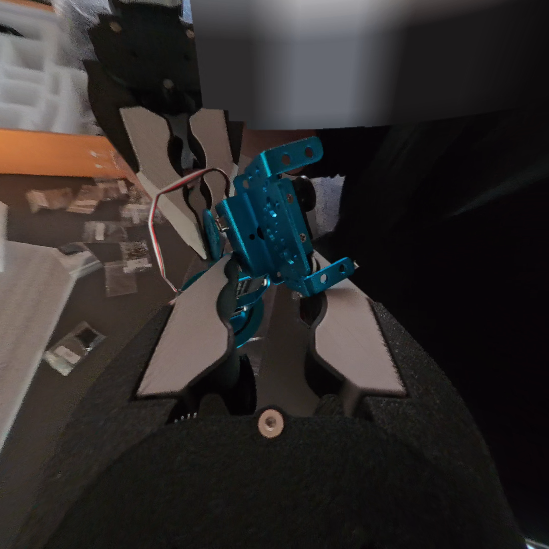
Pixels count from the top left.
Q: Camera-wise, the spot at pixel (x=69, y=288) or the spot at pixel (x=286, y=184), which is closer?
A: spot at pixel (x=286, y=184)
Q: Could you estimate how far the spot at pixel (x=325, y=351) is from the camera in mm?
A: 73
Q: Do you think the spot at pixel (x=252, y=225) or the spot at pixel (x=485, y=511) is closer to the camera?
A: spot at pixel (x=485, y=511)
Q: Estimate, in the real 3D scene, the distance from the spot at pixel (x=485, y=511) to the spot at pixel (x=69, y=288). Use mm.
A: 456
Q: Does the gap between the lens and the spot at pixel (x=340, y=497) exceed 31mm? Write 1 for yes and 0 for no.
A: 1
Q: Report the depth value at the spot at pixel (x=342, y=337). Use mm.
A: 78
